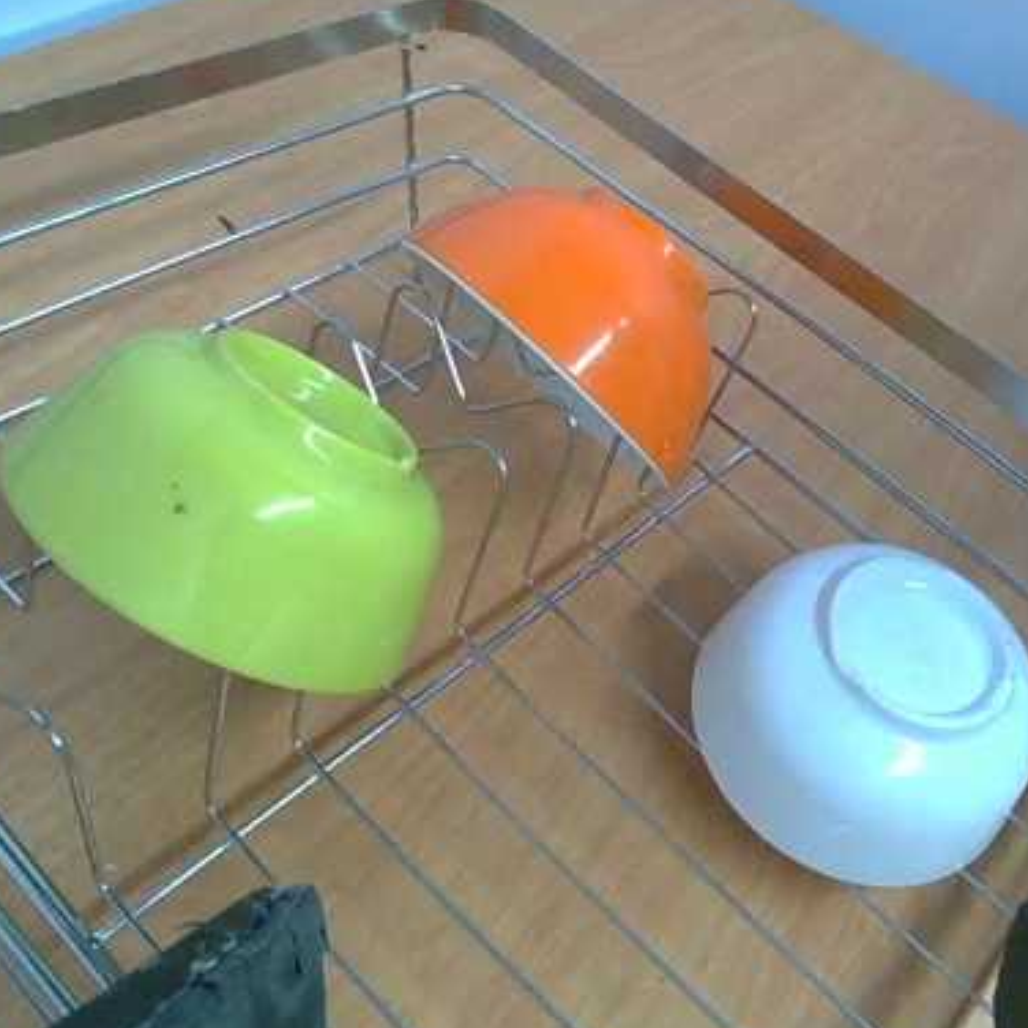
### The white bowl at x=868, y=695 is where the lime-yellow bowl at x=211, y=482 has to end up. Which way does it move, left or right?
right

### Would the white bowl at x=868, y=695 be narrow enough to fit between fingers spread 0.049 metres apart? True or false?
false

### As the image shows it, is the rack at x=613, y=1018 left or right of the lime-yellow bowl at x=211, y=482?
right

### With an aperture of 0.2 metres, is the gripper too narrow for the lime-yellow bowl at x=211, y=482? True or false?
false

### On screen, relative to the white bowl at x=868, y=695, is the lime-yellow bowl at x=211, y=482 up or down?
up

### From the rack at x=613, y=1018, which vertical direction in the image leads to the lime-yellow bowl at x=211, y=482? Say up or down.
up

